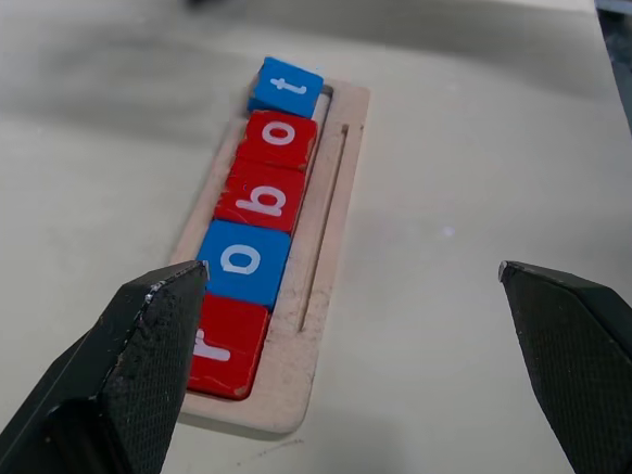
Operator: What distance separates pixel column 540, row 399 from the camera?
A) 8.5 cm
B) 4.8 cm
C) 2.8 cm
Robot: A
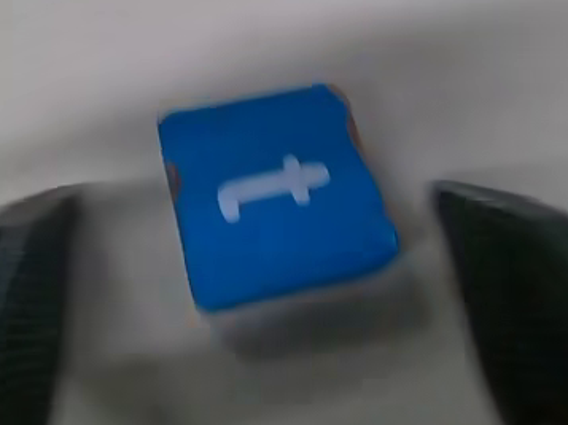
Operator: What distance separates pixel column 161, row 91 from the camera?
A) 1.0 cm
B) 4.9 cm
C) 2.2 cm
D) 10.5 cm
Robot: D
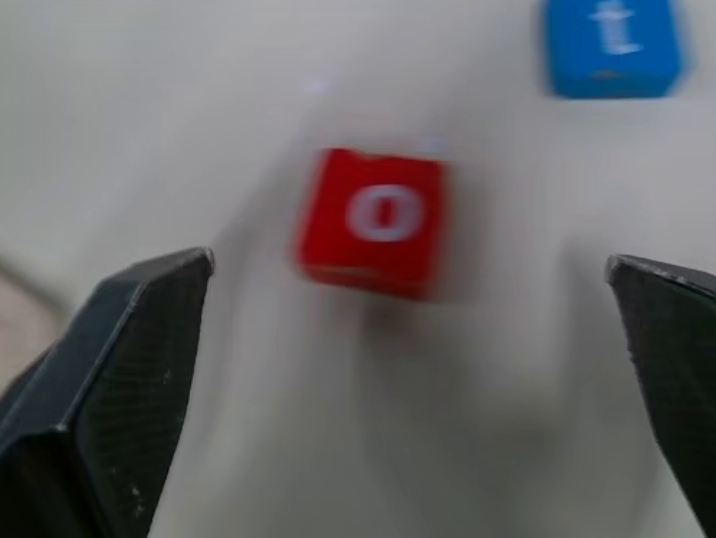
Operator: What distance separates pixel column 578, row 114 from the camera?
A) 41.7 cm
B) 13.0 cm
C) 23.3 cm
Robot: B
